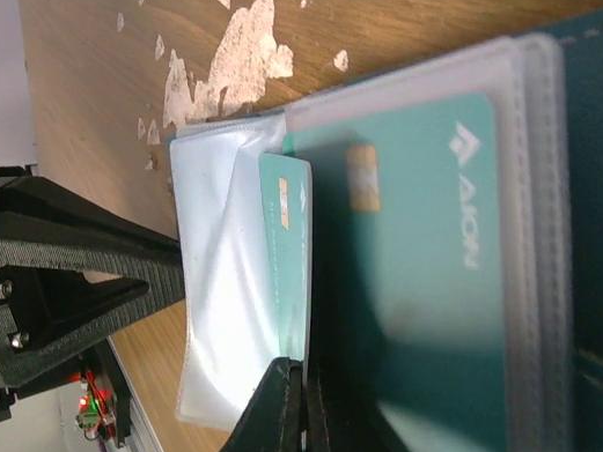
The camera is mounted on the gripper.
Tell me the distance from the viewpoint to the spot at (x=296, y=53).

Approximately 11.2 centimetres.

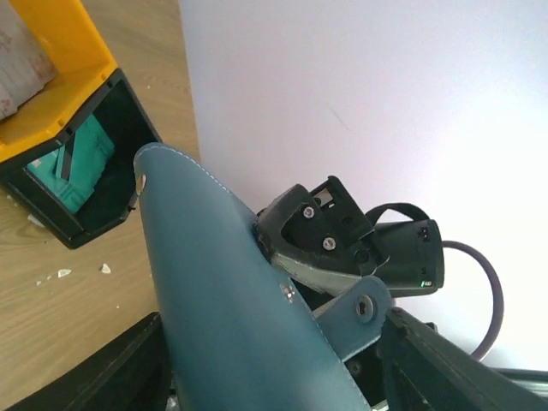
Tell me the distance from the viewpoint to the spot at (x=295, y=66).

Approximately 71.8 centimetres.

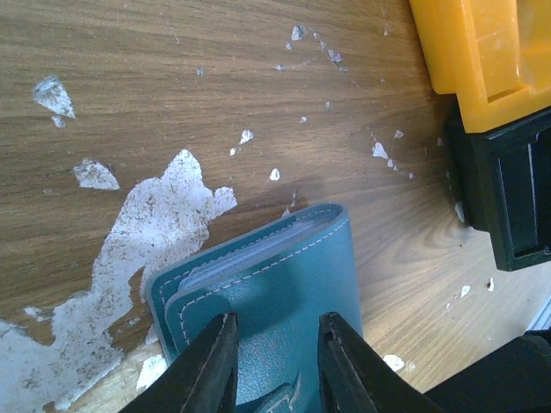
Tell me the distance from the viewpoint to the spot at (x=196, y=162).

Approximately 10.2 centimetres.

